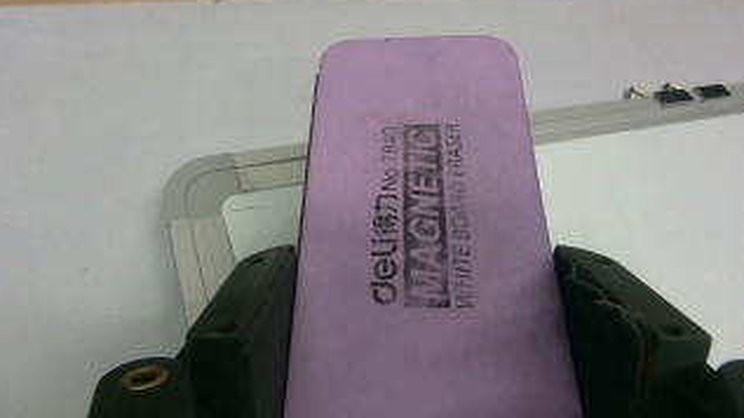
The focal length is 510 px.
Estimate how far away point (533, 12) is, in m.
0.28
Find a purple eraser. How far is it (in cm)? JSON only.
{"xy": [435, 414], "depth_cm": 8.1}
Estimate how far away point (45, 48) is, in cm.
20.7
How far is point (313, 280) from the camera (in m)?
0.09
